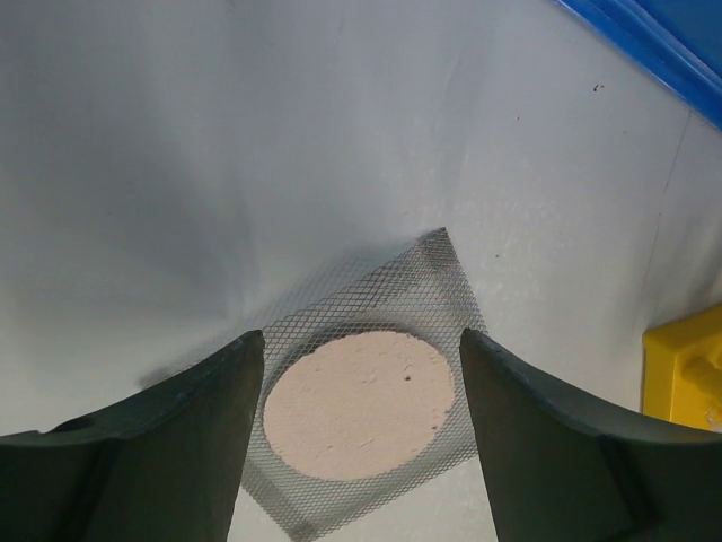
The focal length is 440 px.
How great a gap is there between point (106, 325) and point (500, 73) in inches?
6.27

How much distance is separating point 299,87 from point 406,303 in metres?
0.088

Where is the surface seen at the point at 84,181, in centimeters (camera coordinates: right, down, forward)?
(-8.4, -2.8, 13.1)

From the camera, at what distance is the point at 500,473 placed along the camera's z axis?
0.111 meters

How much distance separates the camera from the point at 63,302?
0.143 meters

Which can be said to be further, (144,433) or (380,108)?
(380,108)

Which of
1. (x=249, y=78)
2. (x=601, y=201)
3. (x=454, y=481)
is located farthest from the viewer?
(x=454, y=481)

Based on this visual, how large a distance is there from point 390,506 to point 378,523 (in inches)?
0.50

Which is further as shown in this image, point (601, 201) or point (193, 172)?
point (601, 201)

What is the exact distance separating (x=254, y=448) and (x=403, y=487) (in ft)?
0.269

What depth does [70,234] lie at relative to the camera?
0.444 feet

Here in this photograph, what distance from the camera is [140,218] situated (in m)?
0.139

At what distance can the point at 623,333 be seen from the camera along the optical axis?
21.6 cm

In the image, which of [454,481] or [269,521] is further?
[454,481]

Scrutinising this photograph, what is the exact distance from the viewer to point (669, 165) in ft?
0.596

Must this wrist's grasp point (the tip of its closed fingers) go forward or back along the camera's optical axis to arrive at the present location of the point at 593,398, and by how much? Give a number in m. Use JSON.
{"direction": "back", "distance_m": 0.059}

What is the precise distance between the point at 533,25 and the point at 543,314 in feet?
0.380

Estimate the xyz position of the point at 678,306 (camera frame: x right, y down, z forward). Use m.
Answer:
(0.157, 0.016, 0.218)

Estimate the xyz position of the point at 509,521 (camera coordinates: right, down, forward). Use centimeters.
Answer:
(3.5, 5.9, 10.5)

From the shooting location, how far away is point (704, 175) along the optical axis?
18.8 centimetres

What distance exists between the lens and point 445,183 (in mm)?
160

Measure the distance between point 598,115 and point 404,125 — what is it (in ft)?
0.252

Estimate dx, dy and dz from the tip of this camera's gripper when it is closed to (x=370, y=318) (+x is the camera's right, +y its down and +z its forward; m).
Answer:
(0.004, 0.000, 0.026)

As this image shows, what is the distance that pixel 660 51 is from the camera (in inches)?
5.95

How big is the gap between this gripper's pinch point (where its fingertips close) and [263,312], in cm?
3.8

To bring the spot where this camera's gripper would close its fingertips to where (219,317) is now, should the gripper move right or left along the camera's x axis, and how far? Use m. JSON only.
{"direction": "left", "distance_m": 0.051}

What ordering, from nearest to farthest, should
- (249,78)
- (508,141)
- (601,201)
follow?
(249,78)
(508,141)
(601,201)
